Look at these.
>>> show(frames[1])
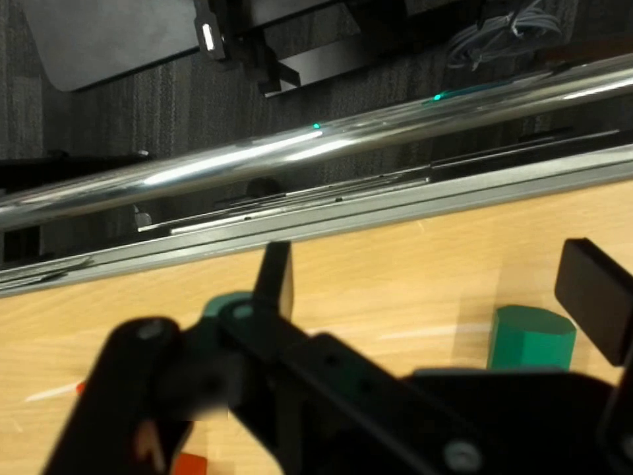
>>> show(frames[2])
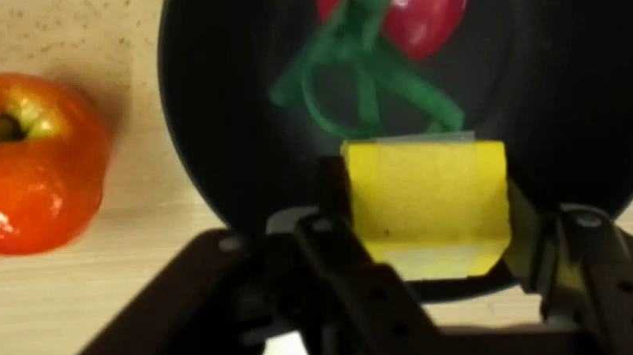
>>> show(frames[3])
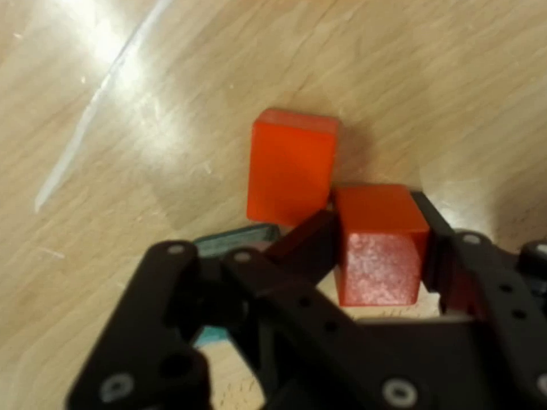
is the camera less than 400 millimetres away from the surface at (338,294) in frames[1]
yes
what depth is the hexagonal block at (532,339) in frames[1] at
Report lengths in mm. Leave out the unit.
224
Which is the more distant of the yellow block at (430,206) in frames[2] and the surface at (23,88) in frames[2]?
surface at (23,88) in frames[2]
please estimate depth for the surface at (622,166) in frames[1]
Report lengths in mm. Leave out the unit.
235
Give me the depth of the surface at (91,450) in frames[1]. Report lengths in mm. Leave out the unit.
77
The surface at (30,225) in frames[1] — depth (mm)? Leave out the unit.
330
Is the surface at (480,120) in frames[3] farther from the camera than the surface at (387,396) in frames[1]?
yes
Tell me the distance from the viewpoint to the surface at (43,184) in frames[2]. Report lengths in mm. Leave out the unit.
245
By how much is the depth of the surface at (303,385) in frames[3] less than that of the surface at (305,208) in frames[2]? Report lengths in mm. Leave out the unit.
70
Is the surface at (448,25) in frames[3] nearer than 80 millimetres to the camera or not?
no
